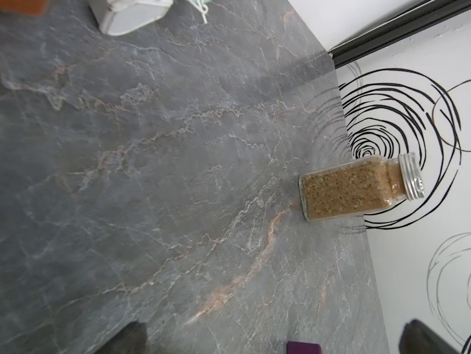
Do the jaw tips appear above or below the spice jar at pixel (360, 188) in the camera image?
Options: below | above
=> below
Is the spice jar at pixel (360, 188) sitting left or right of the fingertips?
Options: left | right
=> right
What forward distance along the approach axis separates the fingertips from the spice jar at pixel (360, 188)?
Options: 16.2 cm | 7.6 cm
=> 16.2 cm
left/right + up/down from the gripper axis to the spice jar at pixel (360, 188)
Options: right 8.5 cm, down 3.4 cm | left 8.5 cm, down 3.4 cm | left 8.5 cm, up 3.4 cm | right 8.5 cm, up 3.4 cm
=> right 8.5 cm, down 3.4 cm
